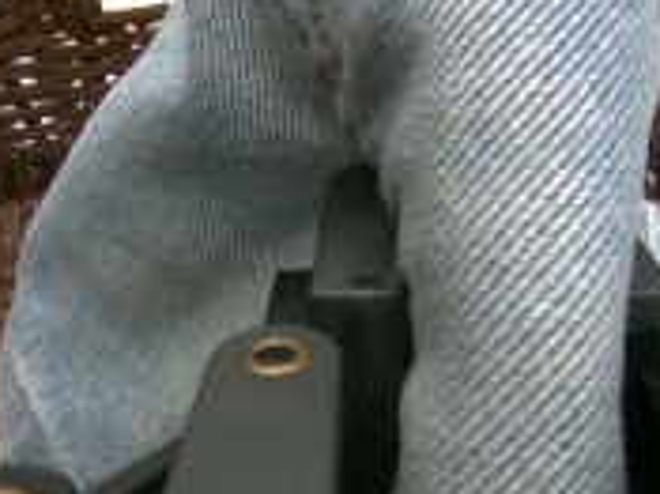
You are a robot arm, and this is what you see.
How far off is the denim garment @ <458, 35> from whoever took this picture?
0.072 m
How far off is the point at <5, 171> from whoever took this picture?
0.310 m
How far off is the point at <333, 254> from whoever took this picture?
0.086 m
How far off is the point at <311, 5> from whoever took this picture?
0.089 m
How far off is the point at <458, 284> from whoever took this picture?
0.073 m
